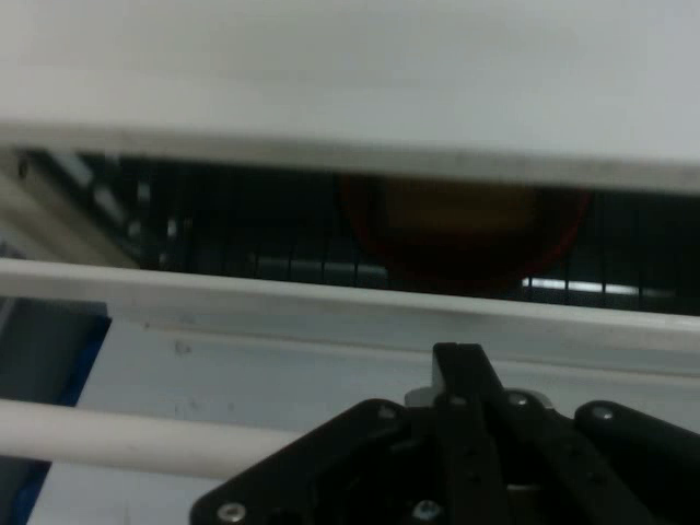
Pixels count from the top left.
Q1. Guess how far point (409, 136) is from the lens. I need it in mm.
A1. 185 mm, roughly.

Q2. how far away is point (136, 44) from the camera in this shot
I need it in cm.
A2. Somewhere near 20 cm.

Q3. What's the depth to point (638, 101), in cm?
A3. Close to 19 cm.

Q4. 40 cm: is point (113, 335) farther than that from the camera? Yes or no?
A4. Yes.

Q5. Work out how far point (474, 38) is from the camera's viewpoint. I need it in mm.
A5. Around 199 mm.

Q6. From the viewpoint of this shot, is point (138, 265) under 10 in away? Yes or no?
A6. No.

